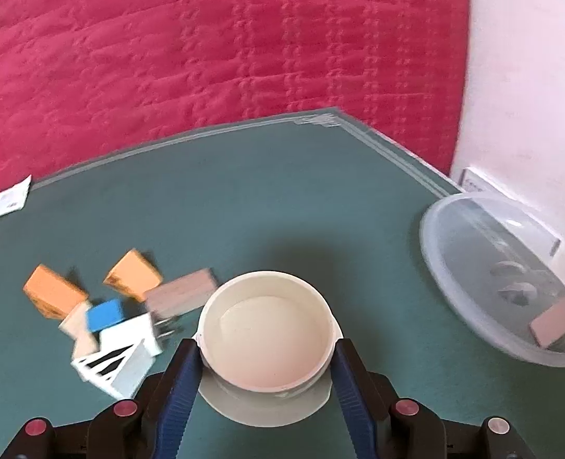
Tell me the distance from the viewpoint to the surface at column 283, row 388. Use centimetres. Reply in plain English.
I'd say 9.4 cm.
Compute the depth of the surface at column 200, row 24 in camera coordinates. Use centimetres. Reply in plain English.
Looks like 50.6 cm.
Camera-to-surface at column 47, row 323 range? Use centimetres. Reply in plain English.
23.4 cm.
How far away from the viewer does the surface at column 317, row 376 sit? Use centimetres. Reply in plain English.
The camera is 10.2 cm from the surface at column 317, row 376.
What's the z-distance of the surface at column 434, row 251 from the camera? Use centimetres. Reply in plain English.
The surface at column 434, row 251 sits about 24.8 cm away.
Depth difference? the surface at column 421, row 263 vs. the surface at column 264, row 292. Use centimetres. Reply in plain English.
I'd say 16.3 cm.
